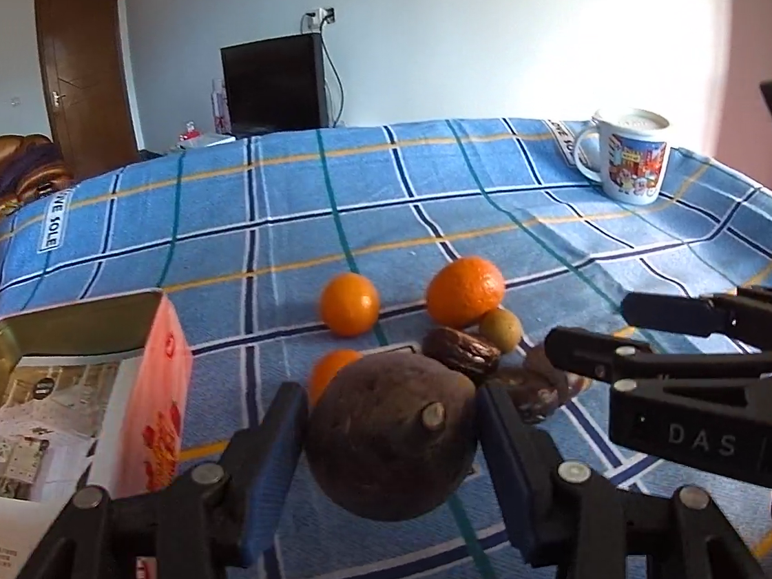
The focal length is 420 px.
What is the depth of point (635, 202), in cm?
42.1
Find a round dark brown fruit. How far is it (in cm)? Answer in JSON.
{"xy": [389, 446], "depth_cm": 9.4}
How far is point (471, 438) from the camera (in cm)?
10.5
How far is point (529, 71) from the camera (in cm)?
113.1
